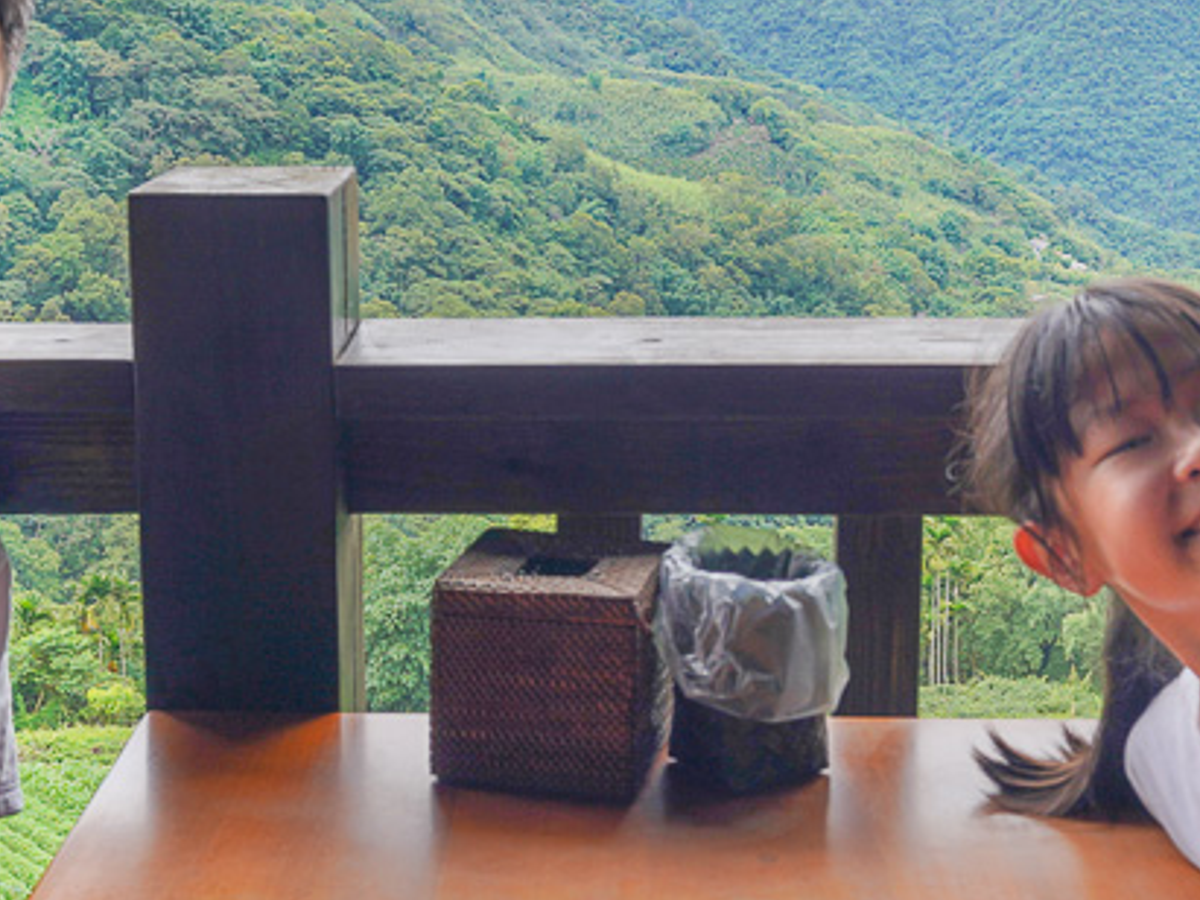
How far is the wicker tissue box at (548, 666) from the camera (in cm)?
115.3
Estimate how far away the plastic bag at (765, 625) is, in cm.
116.3
